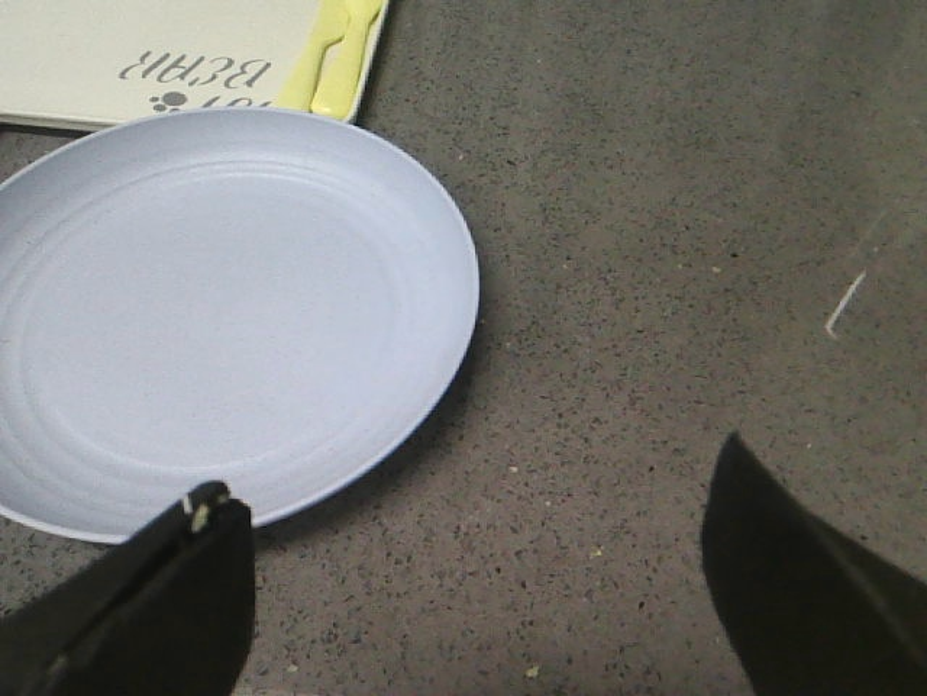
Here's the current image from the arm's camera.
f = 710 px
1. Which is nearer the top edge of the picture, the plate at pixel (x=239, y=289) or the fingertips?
the plate at pixel (x=239, y=289)
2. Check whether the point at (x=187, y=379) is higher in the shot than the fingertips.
yes
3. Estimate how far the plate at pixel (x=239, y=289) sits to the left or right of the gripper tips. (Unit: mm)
left by 105 mm
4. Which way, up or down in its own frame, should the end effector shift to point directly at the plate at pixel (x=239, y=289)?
down
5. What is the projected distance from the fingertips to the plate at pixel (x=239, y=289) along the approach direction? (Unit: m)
0.216 m
